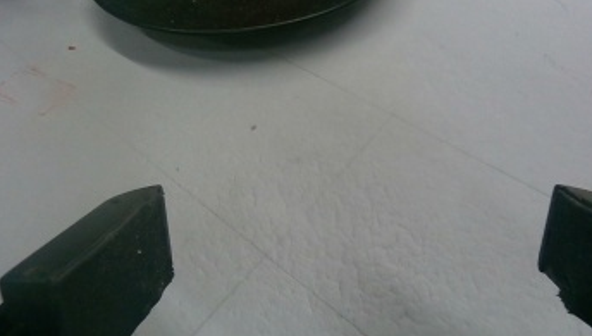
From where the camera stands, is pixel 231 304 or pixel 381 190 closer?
pixel 231 304

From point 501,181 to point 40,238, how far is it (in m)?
0.20

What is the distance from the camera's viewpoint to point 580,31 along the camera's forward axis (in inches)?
8.19

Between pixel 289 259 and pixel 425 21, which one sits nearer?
pixel 289 259

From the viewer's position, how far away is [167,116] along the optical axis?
0.650ft

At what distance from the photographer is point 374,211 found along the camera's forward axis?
15.5 cm

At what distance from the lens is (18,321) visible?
5.6cm

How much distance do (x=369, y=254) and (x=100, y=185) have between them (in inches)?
4.92

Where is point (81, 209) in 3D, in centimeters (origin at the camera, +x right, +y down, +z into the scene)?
(-9.4, 1.8, 17.0)

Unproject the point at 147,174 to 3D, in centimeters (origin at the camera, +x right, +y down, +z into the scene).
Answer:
(-6.9, 0.3, 17.8)

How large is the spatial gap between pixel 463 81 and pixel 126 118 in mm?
178

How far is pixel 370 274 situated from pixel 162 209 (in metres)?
0.09

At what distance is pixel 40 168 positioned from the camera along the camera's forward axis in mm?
186

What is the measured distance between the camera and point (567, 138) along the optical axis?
0.17m

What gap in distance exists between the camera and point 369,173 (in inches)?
6.55

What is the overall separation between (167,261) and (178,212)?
80mm

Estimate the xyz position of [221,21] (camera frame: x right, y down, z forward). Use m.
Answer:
(-0.041, -0.080, 0.209)

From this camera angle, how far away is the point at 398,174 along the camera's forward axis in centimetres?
16.5

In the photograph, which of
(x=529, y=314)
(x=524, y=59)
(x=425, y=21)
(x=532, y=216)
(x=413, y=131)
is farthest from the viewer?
(x=425, y=21)

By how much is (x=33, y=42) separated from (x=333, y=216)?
22.4 cm

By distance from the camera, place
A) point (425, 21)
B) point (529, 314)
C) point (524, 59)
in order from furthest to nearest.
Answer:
point (425, 21) → point (524, 59) → point (529, 314)

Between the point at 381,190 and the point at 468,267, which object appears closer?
the point at 468,267

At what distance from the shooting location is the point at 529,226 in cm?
14.5
